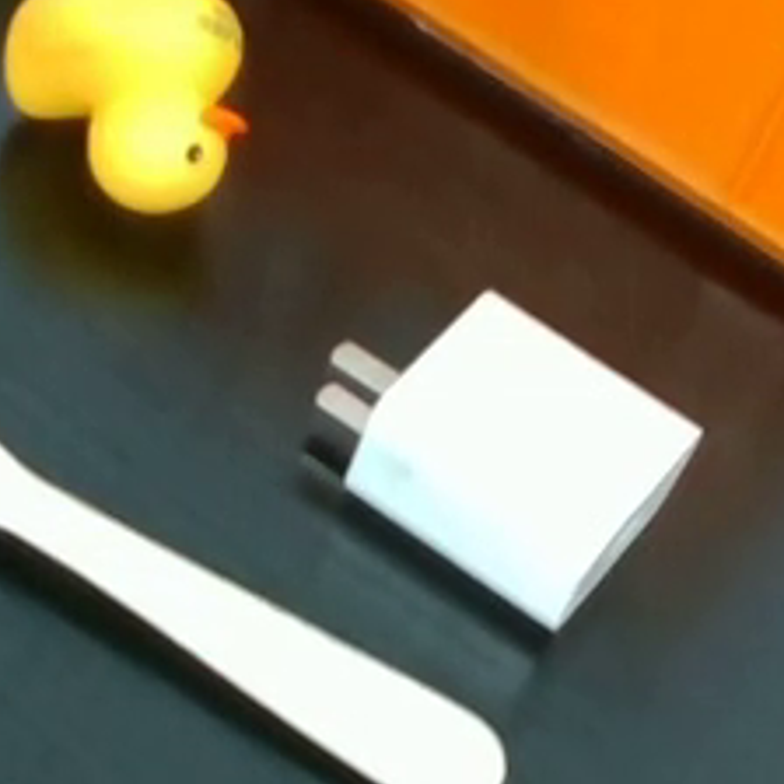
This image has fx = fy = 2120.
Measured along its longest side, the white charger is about 70 mm.
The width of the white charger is 48 mm.
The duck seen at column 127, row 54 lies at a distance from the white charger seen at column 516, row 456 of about 120 mm.
